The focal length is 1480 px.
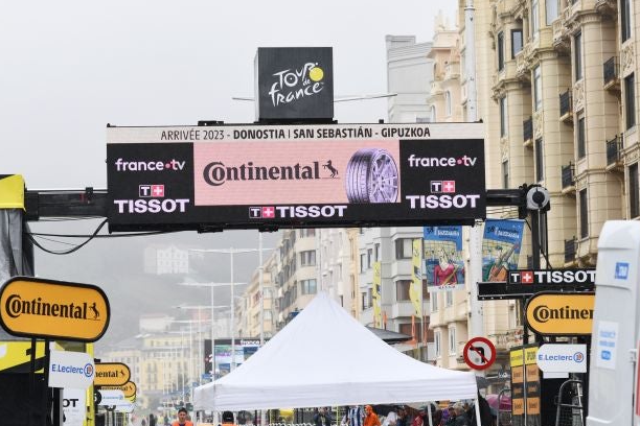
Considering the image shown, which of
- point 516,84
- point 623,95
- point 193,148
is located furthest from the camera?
point 516,84

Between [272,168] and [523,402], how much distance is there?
8.20m

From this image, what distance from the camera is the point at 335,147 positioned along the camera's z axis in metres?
22.9

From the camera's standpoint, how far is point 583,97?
177ft

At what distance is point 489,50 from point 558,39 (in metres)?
13.9

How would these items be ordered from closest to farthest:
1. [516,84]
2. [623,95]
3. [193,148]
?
[193,148] < [623,95] < [516,84]

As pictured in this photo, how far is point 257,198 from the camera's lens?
73.6ft

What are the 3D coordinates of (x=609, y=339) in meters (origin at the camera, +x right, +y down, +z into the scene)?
(1.70, 0.75, 8.78)

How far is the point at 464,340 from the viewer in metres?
74.3

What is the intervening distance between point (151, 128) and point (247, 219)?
203 cm

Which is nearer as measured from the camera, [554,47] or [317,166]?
[317,166]

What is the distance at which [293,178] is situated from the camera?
22.6 metres

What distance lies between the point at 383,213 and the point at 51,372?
853 centimetres

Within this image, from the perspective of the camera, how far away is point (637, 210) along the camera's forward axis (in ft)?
162

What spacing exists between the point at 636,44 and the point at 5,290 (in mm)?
37704

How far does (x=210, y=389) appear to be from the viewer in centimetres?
2300

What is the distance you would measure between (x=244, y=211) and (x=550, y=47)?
36995 millimetres

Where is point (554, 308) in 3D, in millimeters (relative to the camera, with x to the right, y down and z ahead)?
(3459, 1411, 21945)

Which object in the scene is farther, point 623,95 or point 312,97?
point 623,95

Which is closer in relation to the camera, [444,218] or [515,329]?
[444,218]

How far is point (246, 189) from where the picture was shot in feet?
73.6

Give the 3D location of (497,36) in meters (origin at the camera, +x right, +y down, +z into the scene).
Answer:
(7.77, -7.77, 65.52)

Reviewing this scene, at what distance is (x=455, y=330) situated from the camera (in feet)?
251
